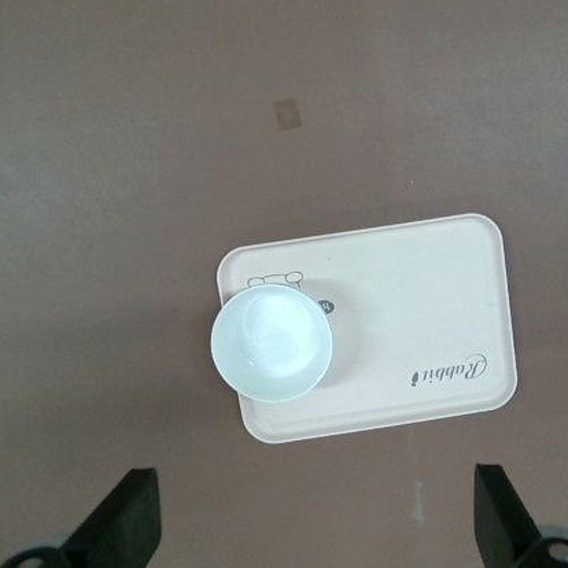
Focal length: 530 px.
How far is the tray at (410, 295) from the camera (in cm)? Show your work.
Actual size ≈ 22.1 cm
Edges: (355, 230), (384, 425)
Apparent size = √((384 - 355)² + (425 - 230)²) = 197 px
Depth = focal length × actual size / apparent size = 530 × 22.1 / 197 = 59.5 cm
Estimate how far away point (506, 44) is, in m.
0.55
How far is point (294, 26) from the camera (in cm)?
53.8
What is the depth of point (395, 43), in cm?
54.4
